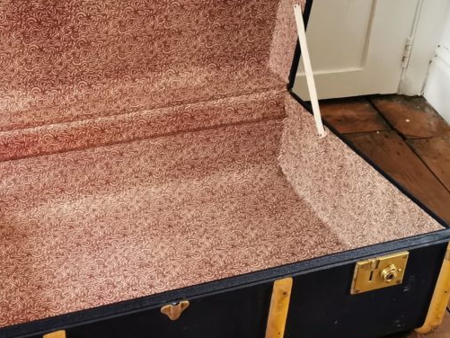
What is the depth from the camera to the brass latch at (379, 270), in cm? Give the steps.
Edge pixels: (350, 293), (408, 252)
Real size across the line of sight ≈ 10.1 cm
Size in pixels = sqrt((408 - 350)^2 + (293 - 252)^2) = 71 px
Focal length ≈ 720 px
Depth = focal length * real size / size in pixels = 720 * 10.1 / 71 = 102.4 cm
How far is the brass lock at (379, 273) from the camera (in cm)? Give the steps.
Edge pixels: (350, 293), (407, 252)
Real size across the line of sight ≈ 10.1 cm
Size in pixels = sqrt((407 - 350)^2 + (293 - 252)^2) = 70 px
Depth = focal length * real size / size in pixels = 720 * 10.1 / 70 = 103.9 cm
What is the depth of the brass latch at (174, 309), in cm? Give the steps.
Edge pixels: (160, 312), (189, 304)
Real size across the line of sight ≈ 4.0 cm
Size in pixels = sqrt((189 - 160)^2 + (312 - 304)^2) = 30 px
Depth = focal length * real size / size in pixels = 720 * 4.0 / 30 = 96.0 cm
